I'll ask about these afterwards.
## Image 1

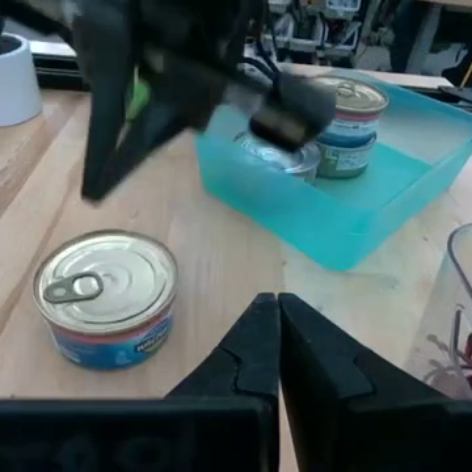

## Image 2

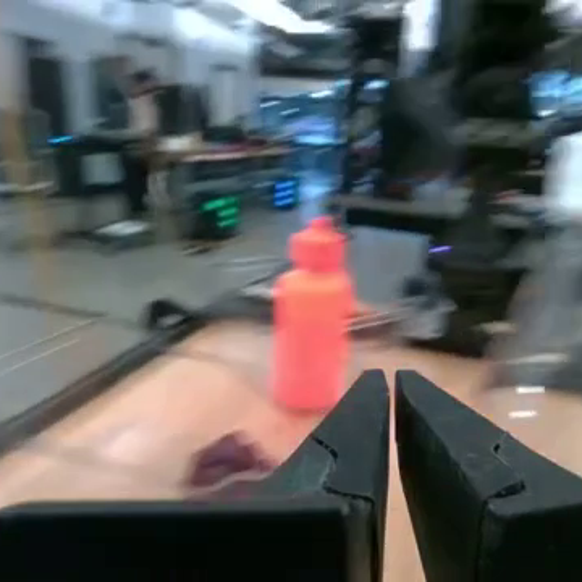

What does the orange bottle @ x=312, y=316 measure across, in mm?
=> 86 millimeters
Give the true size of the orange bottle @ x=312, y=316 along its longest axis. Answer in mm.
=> 202 millimeters
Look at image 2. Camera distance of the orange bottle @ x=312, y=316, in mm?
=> 521 millimeters
